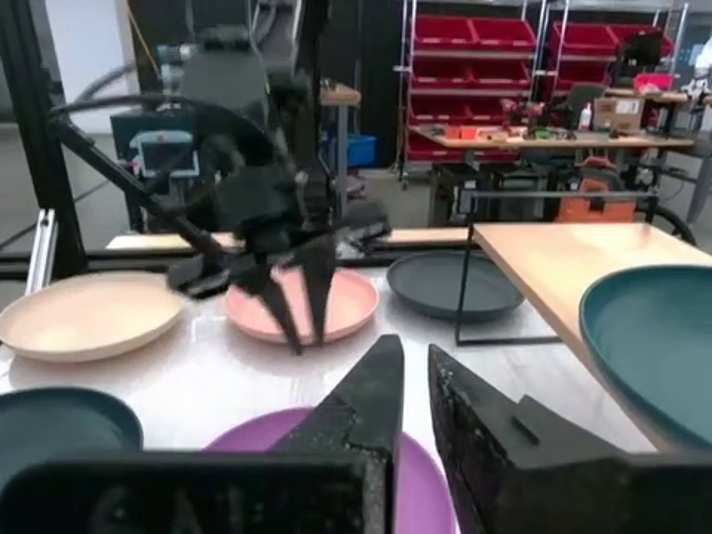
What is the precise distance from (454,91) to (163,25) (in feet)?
7.81

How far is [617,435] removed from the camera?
414mm

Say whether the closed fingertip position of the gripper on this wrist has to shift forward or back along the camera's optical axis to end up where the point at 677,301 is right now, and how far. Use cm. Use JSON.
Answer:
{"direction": "forward", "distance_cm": 17.6}

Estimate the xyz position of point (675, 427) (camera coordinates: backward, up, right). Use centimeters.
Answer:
(-18.1, -6.2, 12.3)

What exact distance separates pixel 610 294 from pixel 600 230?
23.9cm

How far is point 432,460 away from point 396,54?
4367mm

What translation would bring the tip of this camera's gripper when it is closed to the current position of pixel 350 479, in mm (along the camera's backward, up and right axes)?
(74, 3, -12)

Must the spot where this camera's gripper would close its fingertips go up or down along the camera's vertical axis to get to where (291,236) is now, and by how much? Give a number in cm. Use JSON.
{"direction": "up", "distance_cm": 4.3}

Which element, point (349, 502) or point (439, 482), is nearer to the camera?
point (349, 502)

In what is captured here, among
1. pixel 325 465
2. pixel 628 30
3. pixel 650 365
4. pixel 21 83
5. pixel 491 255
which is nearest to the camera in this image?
pixel 325 465

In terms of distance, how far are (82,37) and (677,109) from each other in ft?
17.02

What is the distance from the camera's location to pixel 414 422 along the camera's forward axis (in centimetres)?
42.9

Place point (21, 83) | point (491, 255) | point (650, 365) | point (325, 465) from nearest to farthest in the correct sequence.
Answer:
point (325, 465)
point (650, 365)
point (491, 255)
point (21, 83)

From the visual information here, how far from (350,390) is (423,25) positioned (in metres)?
4.47

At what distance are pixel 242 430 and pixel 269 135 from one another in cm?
23.2

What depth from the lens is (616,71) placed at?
390.5cm

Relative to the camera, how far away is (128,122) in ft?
8.21

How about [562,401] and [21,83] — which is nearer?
[562,401]

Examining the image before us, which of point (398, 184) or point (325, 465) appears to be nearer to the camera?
point (325, 465)

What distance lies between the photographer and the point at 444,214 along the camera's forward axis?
3.14m

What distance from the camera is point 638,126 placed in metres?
3.30

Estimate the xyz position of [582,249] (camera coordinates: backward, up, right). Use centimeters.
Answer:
(-43.6, 1.6, 20.8)

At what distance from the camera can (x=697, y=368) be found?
9.68 inches

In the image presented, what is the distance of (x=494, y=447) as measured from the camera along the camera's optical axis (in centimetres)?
6.2

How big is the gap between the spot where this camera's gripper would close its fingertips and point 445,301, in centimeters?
53.2

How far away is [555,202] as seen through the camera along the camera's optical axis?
10.150 ft

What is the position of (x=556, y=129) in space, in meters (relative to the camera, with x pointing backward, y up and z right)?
(-3.298, 0.952, 1.397)
